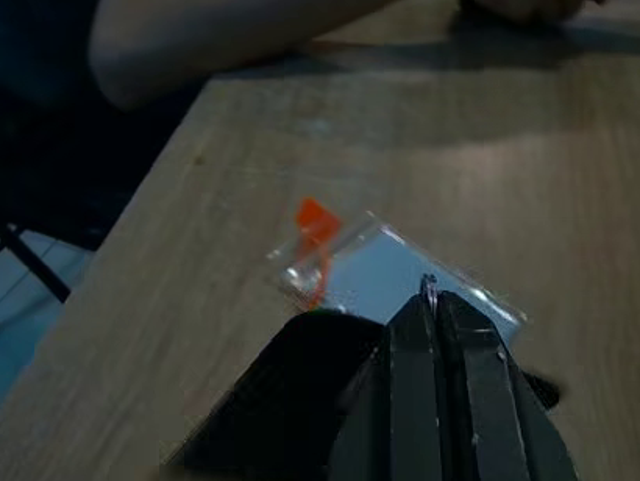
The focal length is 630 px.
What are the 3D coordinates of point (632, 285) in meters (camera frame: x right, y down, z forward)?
(0.156, 0.022, 0.300)

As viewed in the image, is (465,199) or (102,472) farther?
(465,199)

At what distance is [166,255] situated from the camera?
331mm

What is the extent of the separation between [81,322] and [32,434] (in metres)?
0.057

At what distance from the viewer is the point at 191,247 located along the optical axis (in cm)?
33.4

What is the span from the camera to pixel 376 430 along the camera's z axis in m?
0.077

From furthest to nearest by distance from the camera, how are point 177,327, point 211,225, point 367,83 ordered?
1. point 367,83
2. point 211,225
3. point 177,327

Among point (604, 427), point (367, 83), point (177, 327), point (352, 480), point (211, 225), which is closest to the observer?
point (352, 480)

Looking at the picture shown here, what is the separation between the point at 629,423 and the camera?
245 millimetres

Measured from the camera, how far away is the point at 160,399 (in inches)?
10.64

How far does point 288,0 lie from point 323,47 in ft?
0.191

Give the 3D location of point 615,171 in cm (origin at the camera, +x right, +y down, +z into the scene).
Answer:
(17.8, -4.2, 36.4)

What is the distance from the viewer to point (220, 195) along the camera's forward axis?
36.4 centimetres

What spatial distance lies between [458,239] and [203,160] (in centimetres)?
16.2

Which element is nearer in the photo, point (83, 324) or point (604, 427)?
point (604, 427)

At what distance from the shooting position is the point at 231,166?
0.383 meters

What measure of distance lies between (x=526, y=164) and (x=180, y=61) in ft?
0.817

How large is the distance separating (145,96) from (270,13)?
11.1cm

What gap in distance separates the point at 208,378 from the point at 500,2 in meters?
0.336

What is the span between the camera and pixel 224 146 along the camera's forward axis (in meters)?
0.398

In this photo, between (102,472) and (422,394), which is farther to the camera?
(102,472)

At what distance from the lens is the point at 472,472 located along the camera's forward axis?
69 millimetres

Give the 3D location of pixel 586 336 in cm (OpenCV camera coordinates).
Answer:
(12.2, 4.4, 27.8)
